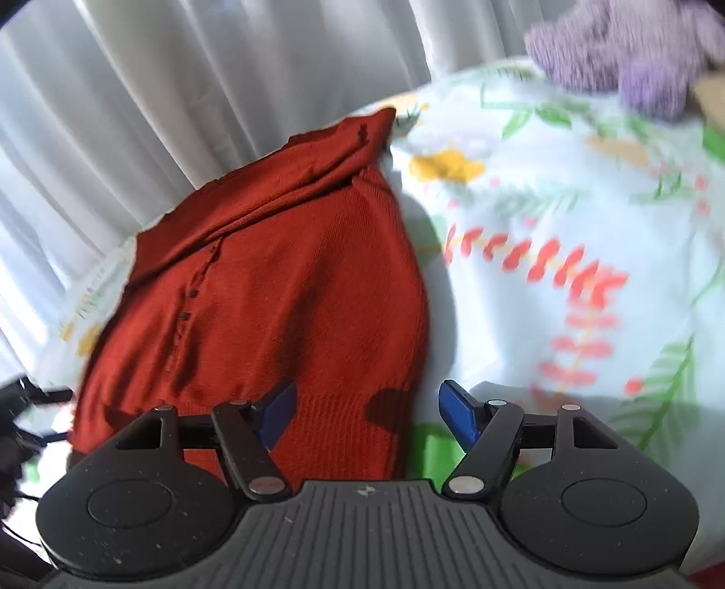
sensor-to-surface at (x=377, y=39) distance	43.0 cm
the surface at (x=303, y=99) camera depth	50.7 cm
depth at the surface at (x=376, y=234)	27.1 cm
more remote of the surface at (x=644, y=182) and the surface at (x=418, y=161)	The surface at (x=418, y=161)
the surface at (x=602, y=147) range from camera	21.5 cm
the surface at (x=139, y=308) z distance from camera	37.5 cm
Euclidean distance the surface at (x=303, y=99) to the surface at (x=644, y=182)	53.7 cm
